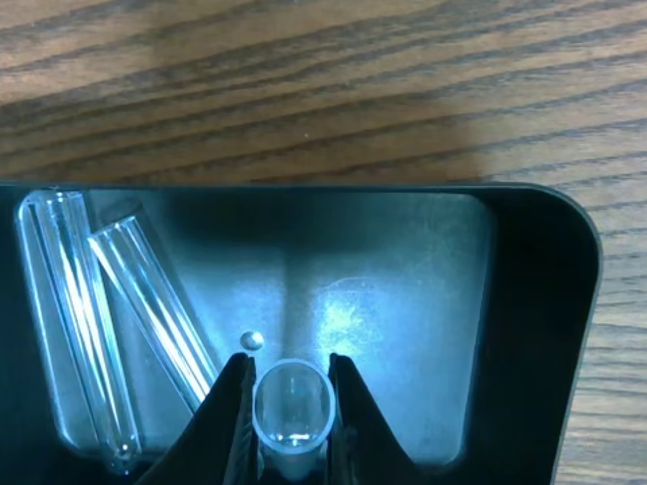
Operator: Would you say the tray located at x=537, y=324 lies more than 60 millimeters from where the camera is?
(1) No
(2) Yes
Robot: 2
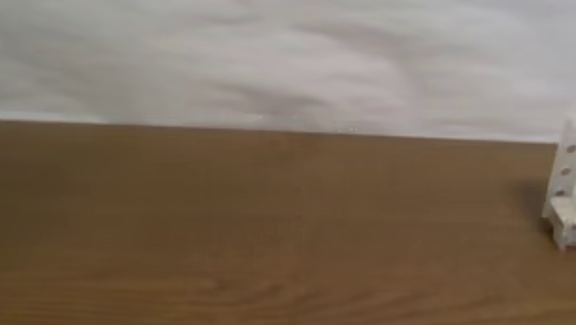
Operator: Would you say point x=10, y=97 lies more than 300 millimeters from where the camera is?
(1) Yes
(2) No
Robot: 1
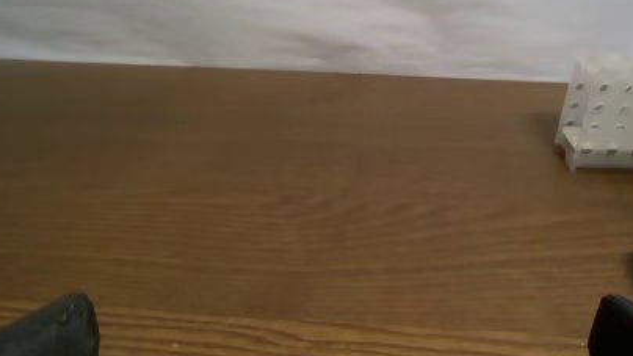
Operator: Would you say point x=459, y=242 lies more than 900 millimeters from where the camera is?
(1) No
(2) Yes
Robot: 1
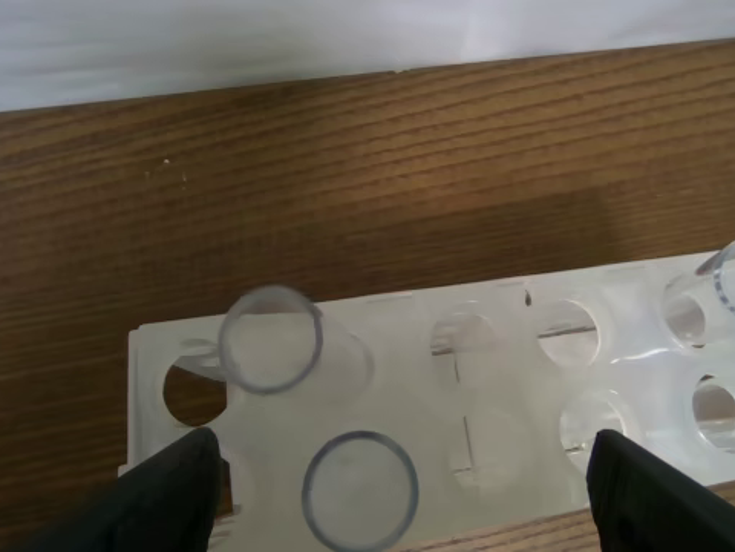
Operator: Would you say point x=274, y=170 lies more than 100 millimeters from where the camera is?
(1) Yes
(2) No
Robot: 1
